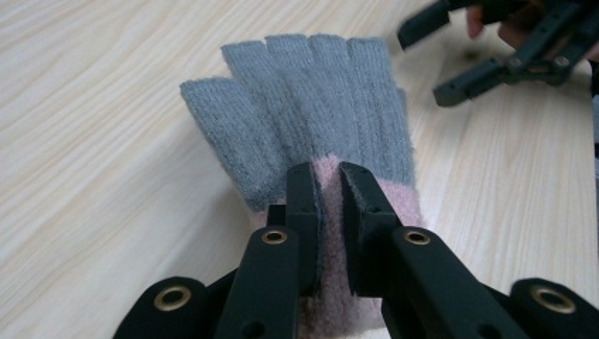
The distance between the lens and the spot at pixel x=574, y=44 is 19.7 centimeters.
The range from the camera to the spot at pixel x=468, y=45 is 29.0 centimeters.
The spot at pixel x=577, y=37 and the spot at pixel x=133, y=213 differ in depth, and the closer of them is the spot at pixel x=133, y=213.
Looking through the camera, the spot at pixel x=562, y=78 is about 20.2 centimeters away.
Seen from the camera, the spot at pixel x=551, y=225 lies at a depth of 20.4 centimeters.
